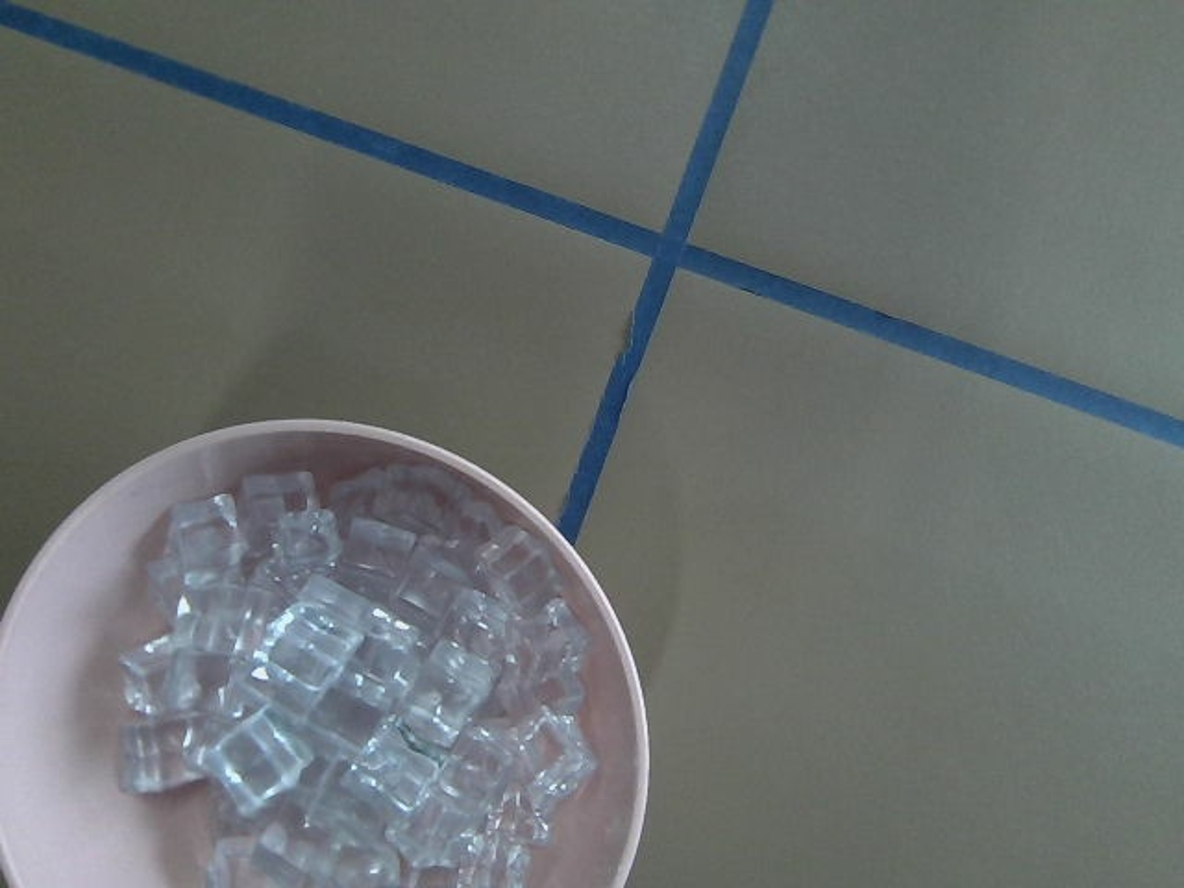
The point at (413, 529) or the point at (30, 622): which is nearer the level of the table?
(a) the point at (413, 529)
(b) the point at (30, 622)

a

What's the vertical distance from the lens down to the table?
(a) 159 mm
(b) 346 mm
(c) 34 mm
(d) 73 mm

b

